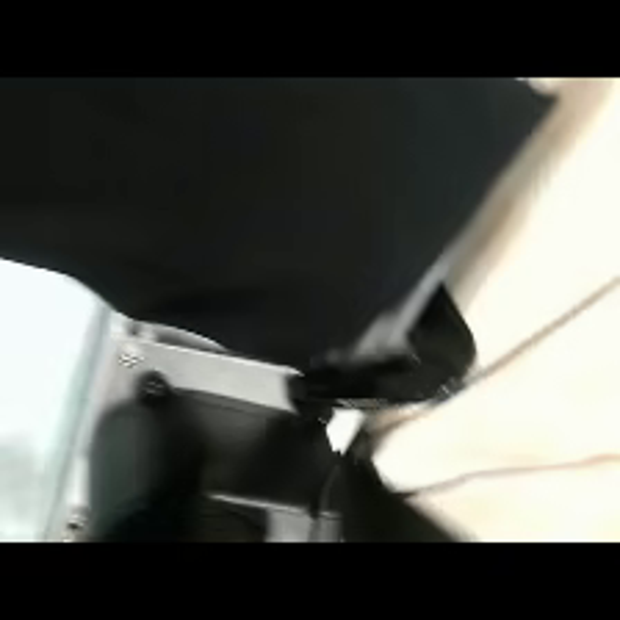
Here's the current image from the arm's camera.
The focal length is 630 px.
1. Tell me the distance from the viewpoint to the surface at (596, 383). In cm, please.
Around 49.0 cm.
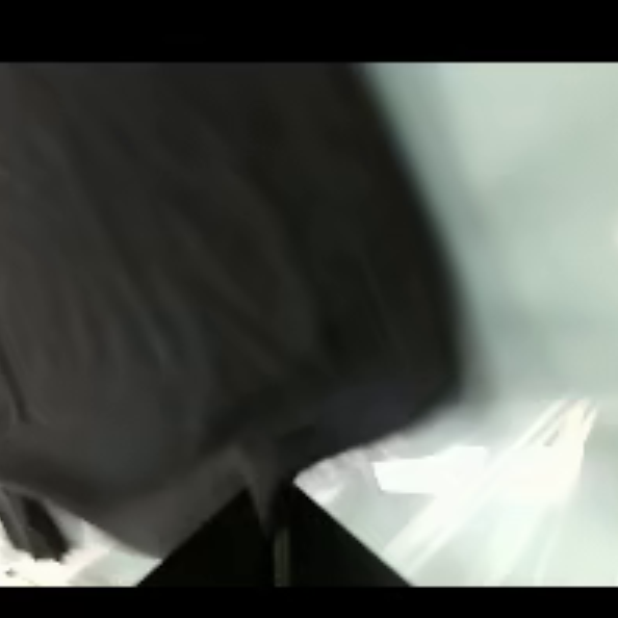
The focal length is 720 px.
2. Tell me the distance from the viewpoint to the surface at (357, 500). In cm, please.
Around 23.2 cm.
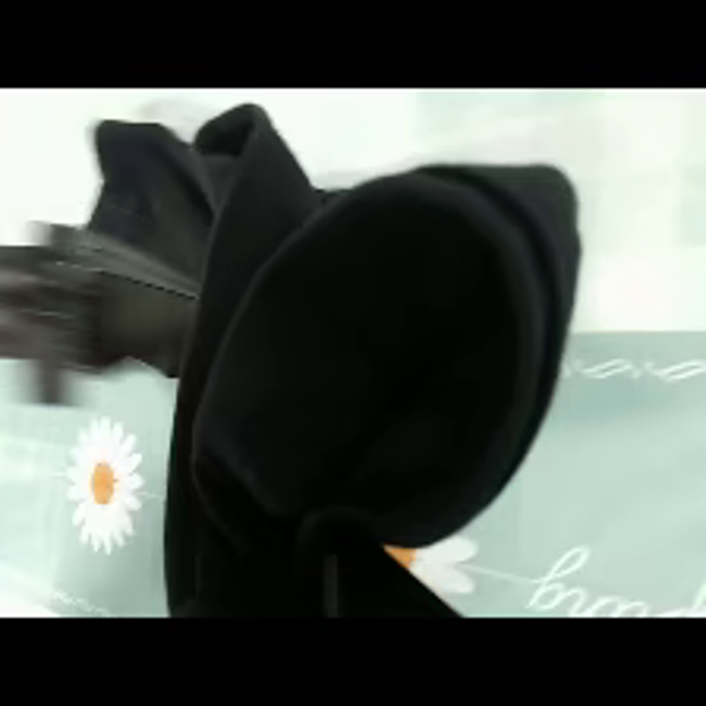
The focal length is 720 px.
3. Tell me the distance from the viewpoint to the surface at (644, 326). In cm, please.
Around 35.7 cm.
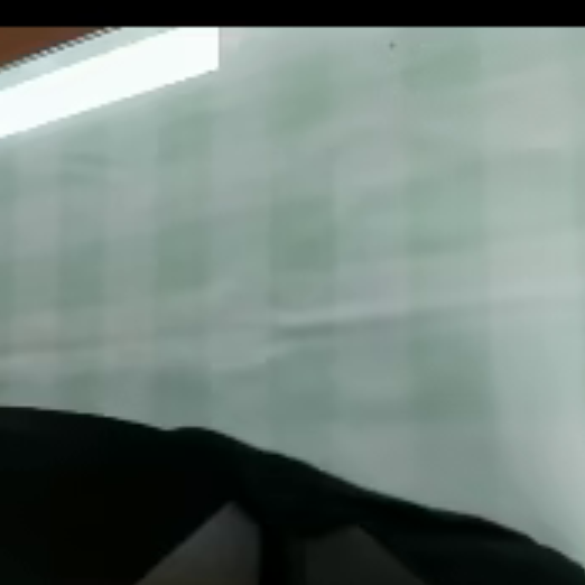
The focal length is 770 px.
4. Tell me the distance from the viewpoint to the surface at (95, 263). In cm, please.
Around 48.9 cm.
